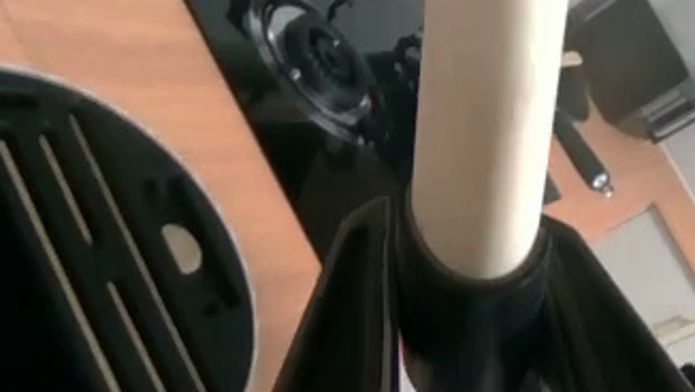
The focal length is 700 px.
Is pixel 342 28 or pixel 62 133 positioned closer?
pixel 62 133

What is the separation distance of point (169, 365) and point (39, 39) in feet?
1.281

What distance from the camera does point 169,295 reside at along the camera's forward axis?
229mm

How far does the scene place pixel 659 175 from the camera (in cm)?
202.9

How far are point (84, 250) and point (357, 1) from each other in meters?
0.871

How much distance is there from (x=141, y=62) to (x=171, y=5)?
0.320 ft

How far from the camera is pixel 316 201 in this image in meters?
0.696

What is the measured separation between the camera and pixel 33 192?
21.2 centimetres

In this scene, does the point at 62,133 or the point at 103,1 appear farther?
the point at 103,1

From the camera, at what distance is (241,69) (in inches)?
27.83

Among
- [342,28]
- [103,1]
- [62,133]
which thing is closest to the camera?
[62,133]

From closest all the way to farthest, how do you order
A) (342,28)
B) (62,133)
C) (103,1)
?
(62,133) → (103,1) → (342,28)

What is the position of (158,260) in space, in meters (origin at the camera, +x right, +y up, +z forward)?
(-0.061, -0.022, 0.232)

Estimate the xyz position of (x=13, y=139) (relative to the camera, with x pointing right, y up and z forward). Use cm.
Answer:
(-9.8, 1.6, 21.6)

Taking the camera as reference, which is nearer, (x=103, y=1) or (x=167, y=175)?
(x=167, y=175)

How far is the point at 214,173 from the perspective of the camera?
23.43 inches

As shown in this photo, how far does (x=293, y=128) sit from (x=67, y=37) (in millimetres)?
242

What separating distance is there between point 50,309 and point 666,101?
1.950m

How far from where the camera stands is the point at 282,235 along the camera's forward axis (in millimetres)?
628

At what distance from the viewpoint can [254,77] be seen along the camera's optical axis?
2.354 feet

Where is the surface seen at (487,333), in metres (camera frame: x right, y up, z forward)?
(0.019, -0.019, 0.090)

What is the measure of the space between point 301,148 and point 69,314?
52.9cm

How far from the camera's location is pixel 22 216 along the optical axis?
8.11 inches
